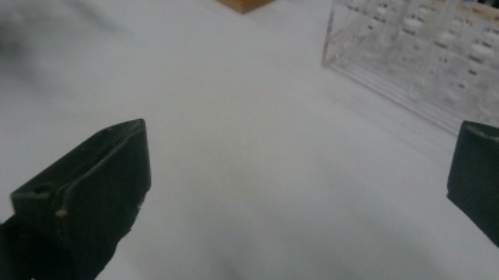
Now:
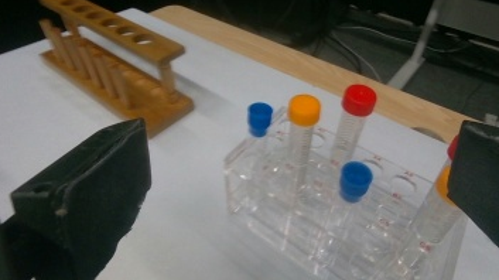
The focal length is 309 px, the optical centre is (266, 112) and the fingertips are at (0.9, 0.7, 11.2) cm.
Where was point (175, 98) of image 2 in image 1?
out of view
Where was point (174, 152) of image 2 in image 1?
[266, 24]
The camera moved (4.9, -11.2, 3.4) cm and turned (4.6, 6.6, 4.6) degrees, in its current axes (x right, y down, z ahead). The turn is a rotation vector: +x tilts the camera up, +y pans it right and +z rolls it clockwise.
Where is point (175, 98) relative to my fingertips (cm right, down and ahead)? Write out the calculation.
Same point in image 1: out of view, so can't triangulate
Depth by eye ≈ 35.4 cm
Right of the camera = (x − centre x) × depth / focal length = (175 − 266) × 35.4 / 309 = -10.4 cm
Down from the camera = (y − centre y) × depth / focal length = (98 − 112) × 35.4 / 309 = -1.6 cm
Offset = (right, down, depth) − fingertips = (-10.4, -1.6, 35.4) − (0.9, 0.7, 11.2) = (-11.3, -2.3, 24.2) cm
Would the fingertips close on that exact spot? no
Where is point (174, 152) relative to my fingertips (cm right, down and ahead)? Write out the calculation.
Same point in image 1: (266, 24)
Lens distortion: small
With the camera's turn undone = (266, 24) rotated by (-4.6, -6.6, -4.6) degrees = (225, 51)
Shift in y = 51 − 152 = -101 px
Pixels from centre = 51 − 112 = -61 px
Depth = (focal length × move down − pixels from centre × move ahead) / shift = (309 × (-11.2) − (-61) × 3.4) / (-101) = (-3460.8 − (-207.4)) / (-101) = -3253.4 / (-101) = 32.2 cm
Right of the camera = (x − centre x) × depth / focal length = (174 − 266) × 32.2 / 309 = -9.6 cm
Down from the camera = (y − centre y) × depth / focal length = (152 − 112) × 32.2 / 309 = 4.2 cm
Offset = (right, down, depth) − fingertips = (-9.6, 4.2, 32.2) − (0.9, 0.7, 11.2) = (-10.5, 3.5, 21.0) cm
Would the fingertips close on that exact spot? no
